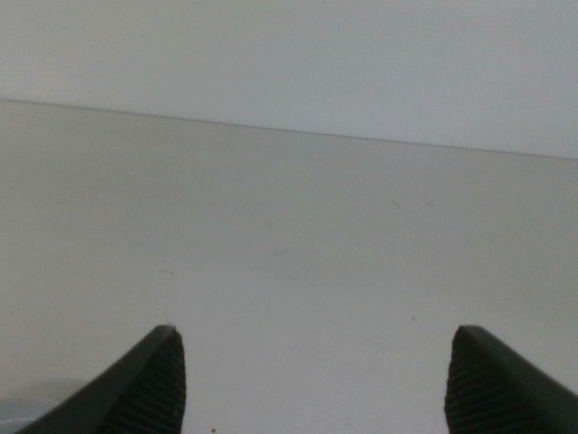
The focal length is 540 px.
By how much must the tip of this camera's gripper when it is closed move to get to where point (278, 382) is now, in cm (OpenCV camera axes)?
(-1.5, 10.1, 31.7)

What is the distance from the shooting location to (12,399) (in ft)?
1.400

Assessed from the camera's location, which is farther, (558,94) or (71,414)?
(558,94)

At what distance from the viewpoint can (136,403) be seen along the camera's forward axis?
0.290 ft

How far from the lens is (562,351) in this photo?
444 millimetres

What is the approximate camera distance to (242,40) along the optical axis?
0.572m

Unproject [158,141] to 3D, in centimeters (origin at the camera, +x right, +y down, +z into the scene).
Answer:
(-15.2, -8.8, 63.6)

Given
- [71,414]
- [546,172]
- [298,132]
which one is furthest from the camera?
[298,132]

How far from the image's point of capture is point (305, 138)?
0.630m

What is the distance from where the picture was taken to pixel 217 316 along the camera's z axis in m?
0.480

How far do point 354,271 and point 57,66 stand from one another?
43.9 cm

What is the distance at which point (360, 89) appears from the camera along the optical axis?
58.4cm

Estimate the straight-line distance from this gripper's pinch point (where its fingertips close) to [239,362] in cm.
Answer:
34.5

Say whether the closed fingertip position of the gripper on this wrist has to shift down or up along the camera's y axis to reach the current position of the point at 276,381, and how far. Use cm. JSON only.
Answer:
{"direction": "down", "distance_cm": 10.0}

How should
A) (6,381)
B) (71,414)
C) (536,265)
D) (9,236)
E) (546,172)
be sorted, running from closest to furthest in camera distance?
(71,414) → (6,381) → (536,265) → (9,236) → (546,172)

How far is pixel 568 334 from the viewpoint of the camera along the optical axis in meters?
0.454

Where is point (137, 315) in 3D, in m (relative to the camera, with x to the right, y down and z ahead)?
(-0.134, 0.087, 0.483)

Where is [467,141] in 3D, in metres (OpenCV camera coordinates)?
(0.197, -0.083, 0.603)

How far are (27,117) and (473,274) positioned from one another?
1.781 feet

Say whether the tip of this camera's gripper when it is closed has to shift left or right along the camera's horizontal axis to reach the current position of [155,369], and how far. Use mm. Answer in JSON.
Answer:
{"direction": "left", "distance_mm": 30}

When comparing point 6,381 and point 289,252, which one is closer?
point 6,381

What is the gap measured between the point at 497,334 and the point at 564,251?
0.117 meters

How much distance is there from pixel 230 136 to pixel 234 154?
1.20 inches

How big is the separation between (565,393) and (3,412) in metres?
0.445

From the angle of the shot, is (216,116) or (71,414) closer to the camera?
(71,414)

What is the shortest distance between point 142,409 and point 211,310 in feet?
1.311

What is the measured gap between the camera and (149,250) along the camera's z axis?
0.533 m
